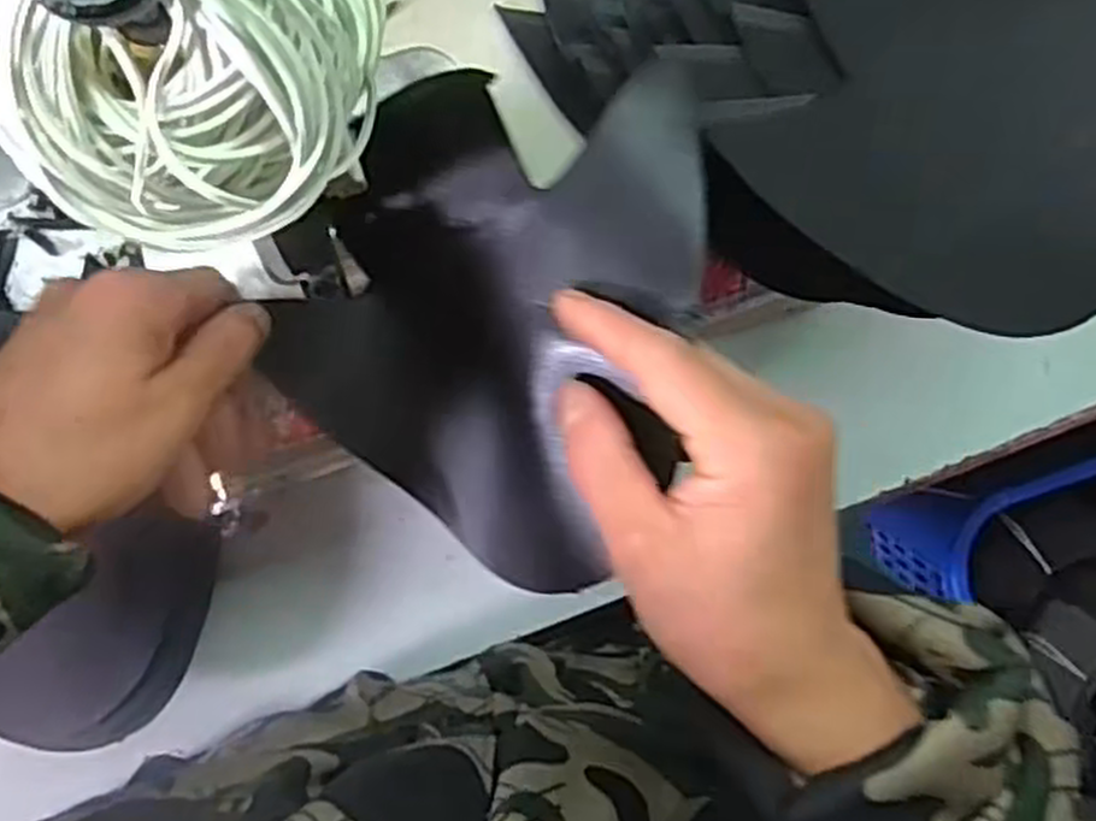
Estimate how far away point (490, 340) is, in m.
0.281
